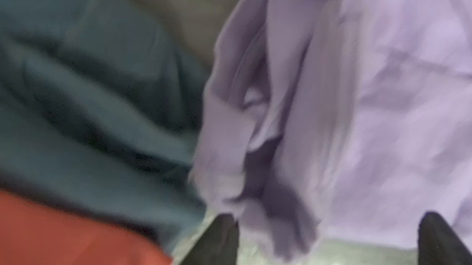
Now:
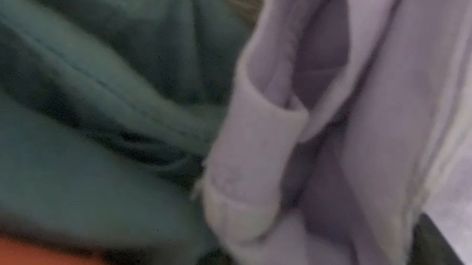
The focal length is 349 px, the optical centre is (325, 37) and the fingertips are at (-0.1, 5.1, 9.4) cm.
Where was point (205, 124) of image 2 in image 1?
[188, 145]
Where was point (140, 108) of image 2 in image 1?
[146, 137]
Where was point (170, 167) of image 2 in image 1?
[167, 174]
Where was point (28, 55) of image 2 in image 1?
[77, 109]
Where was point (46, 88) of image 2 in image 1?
[87, 128]
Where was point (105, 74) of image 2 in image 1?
[124, 116]
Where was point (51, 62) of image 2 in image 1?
[91, 112]
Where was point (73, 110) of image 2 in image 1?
[104, 141]
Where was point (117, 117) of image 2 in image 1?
[132, 144]
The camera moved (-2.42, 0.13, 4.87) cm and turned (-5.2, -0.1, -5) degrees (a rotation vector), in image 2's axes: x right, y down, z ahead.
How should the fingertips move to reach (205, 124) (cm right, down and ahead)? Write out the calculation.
Same point in image 1: (188, 145)
Lens distortion: small, but non-square pixels can throw off triangulation
Depth: about 8.0 cm
Right of the camera = (x - centre x) * depth / focal length = (205 - 325) * 8.0 / 349 = -2.8 cm
Down from the camera = (y - centre y) * depth / focal length = (124 - 37) * 8.0 / 349 = 2.0 cm
Offset = (right, down, depth) - fingertips = (-2.8, 2.0, 8.0) - (-0.1, 5.1, 9.4) = (-2.7, -3.1, -1.4) cm
If I closed now, would that point be between the fingertips? no
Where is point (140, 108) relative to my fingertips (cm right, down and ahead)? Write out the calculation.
Same point in image 1: (146, 137)
Lens distortion: small, but non-square pixels can throw off triangulation
Depth: about 7.7 cm
Right of the camera = (x - centre x) * depth / focal length = (140 - 325) * 7.7 / 349 = -4.1 cm
Down from the camera = (y - centre y) * depth / focal length = (108 - 37) * 7.7 / 349 = 1.6 cm
Offset = (right, down, depth) - fingertips = (-4.1, 1.6, 7.7) - (-0.1, 5.1, 9.4) = (-4.0, -3.5, -1.7) cm
If I closed now, would that point be between the fingertips? no
